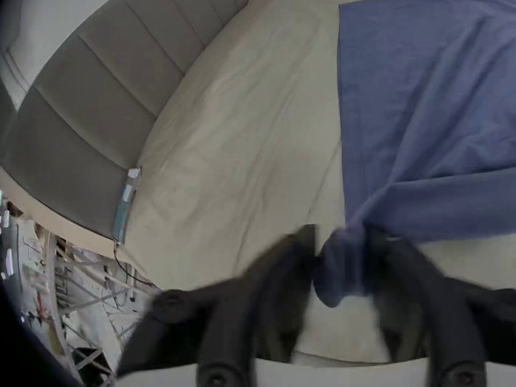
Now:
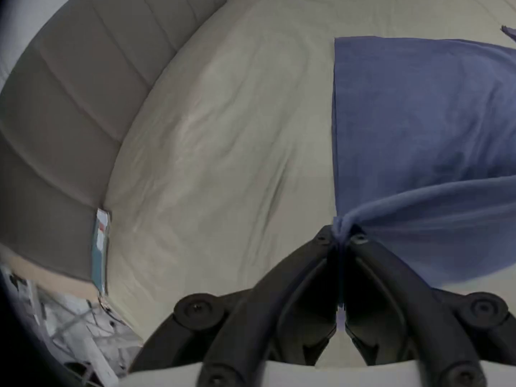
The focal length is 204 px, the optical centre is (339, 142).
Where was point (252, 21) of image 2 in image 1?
[270, 11]
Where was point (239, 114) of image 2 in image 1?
[261, 68]
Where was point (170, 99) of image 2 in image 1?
[202, 76]
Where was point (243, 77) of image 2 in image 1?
[265, 46]
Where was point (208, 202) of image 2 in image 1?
[230, 131]
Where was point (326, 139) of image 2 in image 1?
[333, 66]
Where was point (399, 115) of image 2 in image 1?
[395, 43]
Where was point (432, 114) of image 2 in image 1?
[426, 39]
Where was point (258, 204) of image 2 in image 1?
[272, 121]
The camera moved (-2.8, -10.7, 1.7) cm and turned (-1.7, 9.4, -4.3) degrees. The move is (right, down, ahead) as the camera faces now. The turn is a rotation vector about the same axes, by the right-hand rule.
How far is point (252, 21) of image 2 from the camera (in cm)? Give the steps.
In image 1: (270, 11)
Lens distortion: too large to triangulate
Depth ≈ 44.1 cm
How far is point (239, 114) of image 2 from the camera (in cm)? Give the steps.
In image 1: (261, 68)
Lens distortion: too large to triangulate
Depth ≈ 27.3 cm
